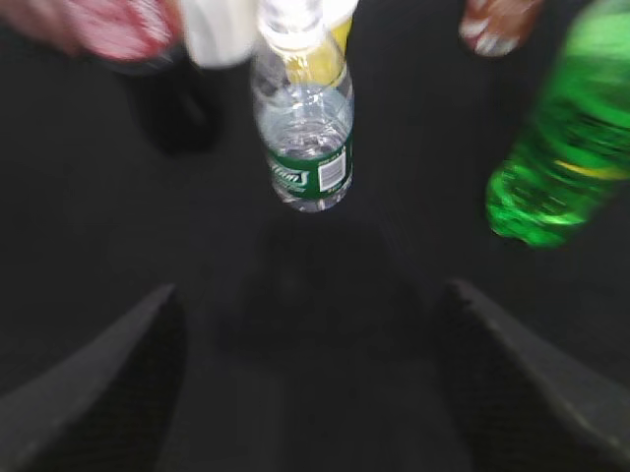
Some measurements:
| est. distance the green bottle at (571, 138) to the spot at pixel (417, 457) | 190 mm |
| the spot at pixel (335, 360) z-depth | 297 mm |
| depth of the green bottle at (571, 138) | 235 mm |
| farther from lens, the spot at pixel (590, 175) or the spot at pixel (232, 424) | the spot at pixel (232, 424) |
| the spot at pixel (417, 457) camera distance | 274 mm |
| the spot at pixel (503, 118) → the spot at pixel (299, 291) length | 198 mm |
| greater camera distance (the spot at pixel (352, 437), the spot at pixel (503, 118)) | the spot at pixel (503, 118) |
